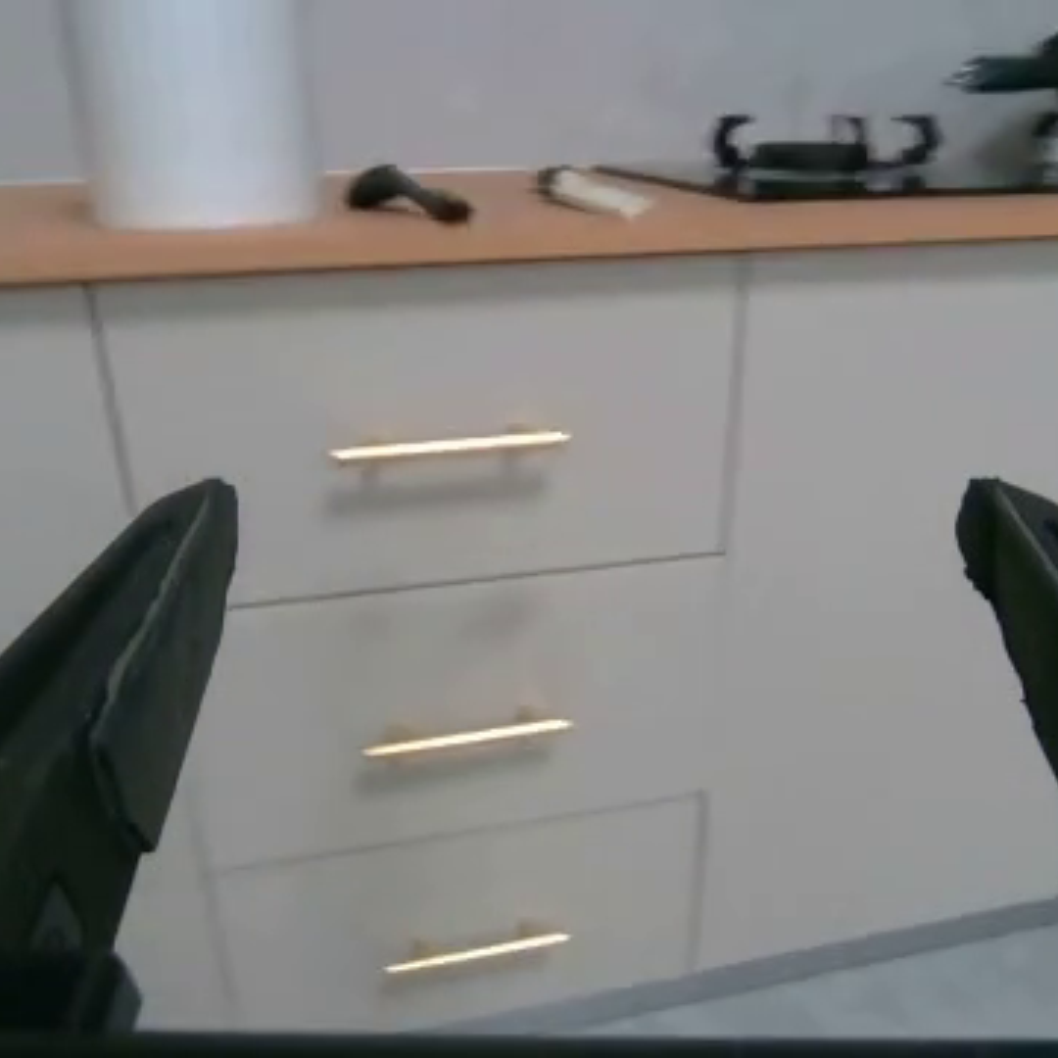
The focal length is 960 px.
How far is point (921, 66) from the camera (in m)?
1.185
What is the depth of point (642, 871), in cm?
85.5
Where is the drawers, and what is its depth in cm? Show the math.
Position in the image: (539, 371)
Endpoints: (131, 447), (727, 416)
Span in pixels = sqrt((727 - 131)^2 + (447 - 416)^2) = 597 px
Physical span: about 39.2 cm
Depth = focal length * physical span / span in pixels = 960 * 39.2 / 597 = 63.0 cm
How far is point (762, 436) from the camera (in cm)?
69.2
